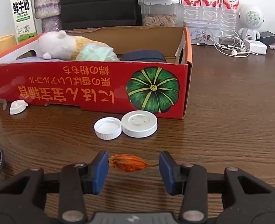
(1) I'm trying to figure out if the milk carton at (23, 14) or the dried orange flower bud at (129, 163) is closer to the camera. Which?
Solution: dried orange flower bud
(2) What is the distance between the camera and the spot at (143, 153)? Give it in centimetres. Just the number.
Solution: 20.0
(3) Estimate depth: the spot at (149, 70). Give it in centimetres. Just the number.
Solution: 21.3
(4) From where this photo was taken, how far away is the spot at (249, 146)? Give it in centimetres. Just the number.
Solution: 19.7
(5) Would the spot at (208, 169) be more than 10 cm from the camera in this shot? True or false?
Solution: true
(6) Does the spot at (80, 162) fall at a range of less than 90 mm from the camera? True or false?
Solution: false
